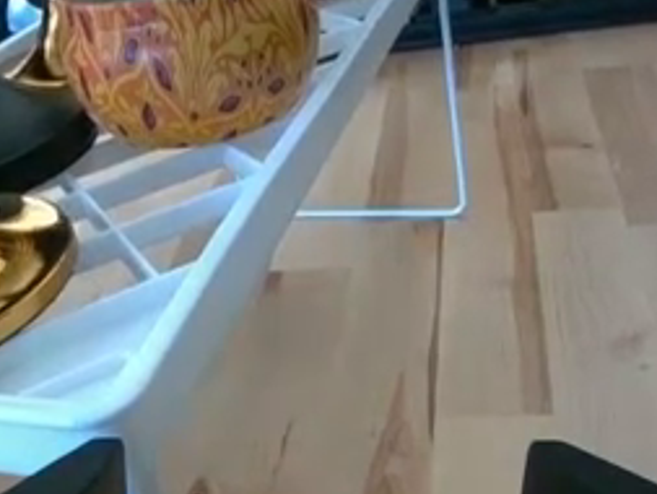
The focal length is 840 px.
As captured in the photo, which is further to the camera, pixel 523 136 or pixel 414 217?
pixel 523 136

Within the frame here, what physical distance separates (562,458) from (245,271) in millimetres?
72

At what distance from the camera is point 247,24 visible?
7.25 inches

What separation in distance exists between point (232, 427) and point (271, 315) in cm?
7.8

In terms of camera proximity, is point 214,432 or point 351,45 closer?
point 351,45

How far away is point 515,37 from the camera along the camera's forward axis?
0.684 metres

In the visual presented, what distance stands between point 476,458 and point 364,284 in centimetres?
12.9

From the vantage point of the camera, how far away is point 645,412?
1.016ft

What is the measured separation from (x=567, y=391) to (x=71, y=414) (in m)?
0.253

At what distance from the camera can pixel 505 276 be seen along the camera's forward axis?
0.399 metres

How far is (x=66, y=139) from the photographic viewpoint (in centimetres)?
20.4

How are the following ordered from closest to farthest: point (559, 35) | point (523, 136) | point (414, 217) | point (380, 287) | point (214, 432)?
point (214, 432) → point (380, 287) → point (414, 217) → point (523, 136) → point (559, 35)

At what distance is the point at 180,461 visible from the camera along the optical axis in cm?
31.8

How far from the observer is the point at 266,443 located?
1.053 ft

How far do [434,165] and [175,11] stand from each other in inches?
13.65

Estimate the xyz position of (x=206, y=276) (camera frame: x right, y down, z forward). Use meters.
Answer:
(-0.020, 0.005, 0.133)

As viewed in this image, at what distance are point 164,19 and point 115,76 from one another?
0.018m

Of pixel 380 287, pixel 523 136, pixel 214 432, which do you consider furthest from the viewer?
pixel 523 136

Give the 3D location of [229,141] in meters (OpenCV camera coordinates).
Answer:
(-0.024, -0.024, 0.199)

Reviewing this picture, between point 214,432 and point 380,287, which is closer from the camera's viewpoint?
point 214,432

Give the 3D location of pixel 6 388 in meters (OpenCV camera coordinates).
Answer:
(-0.054, 0.023, 0.134)

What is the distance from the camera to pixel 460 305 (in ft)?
1.257

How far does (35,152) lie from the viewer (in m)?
0.195
